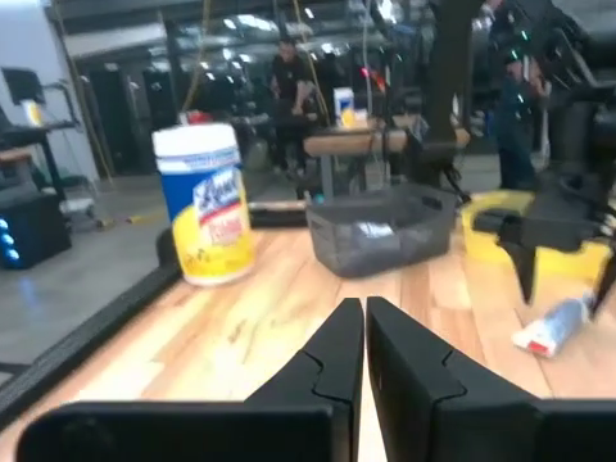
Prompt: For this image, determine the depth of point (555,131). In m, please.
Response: 0.37 meters

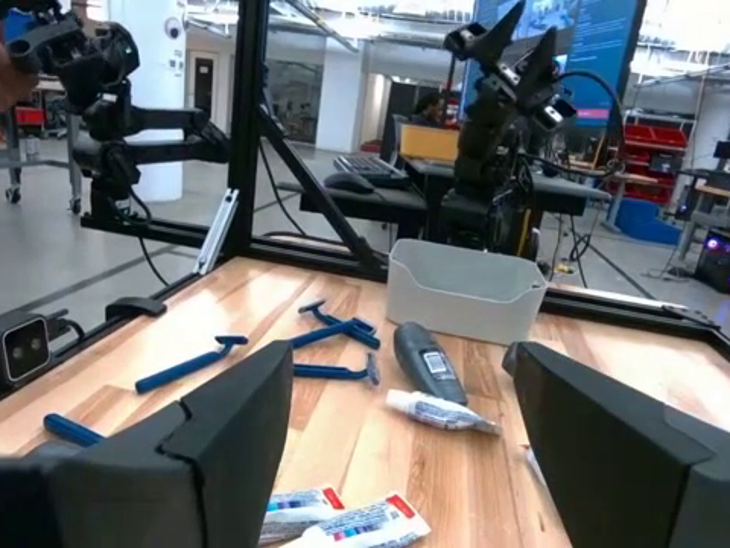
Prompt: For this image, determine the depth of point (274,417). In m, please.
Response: 0.09 meters

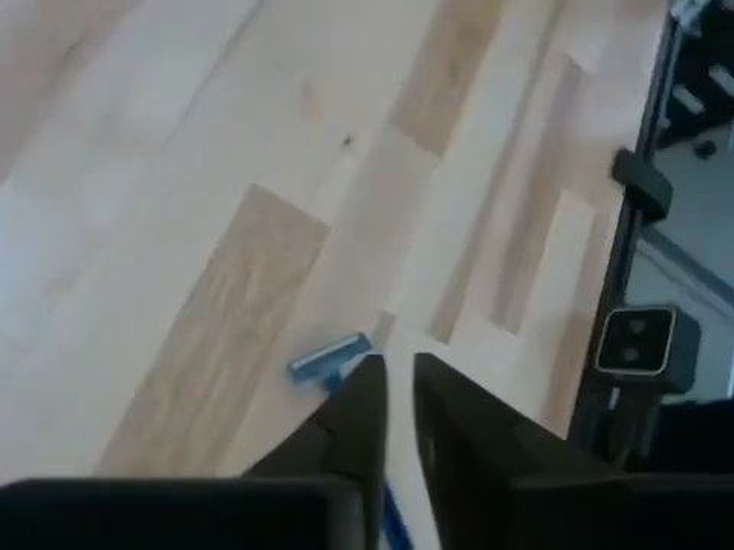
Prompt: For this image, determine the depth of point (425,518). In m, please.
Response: 0.26 meters

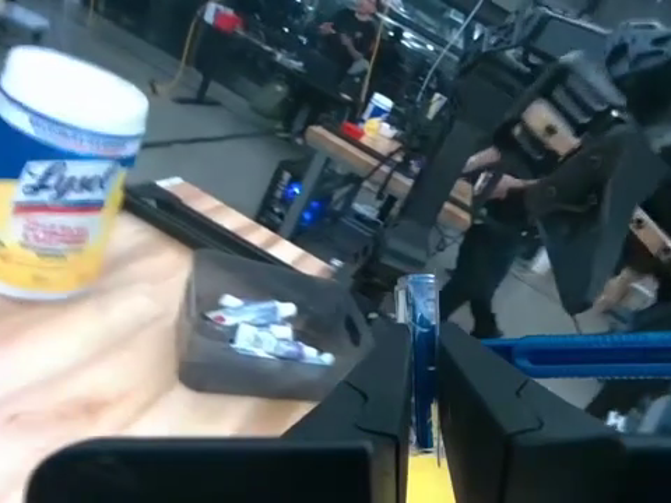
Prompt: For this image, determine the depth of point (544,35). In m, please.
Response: 0.40 meters

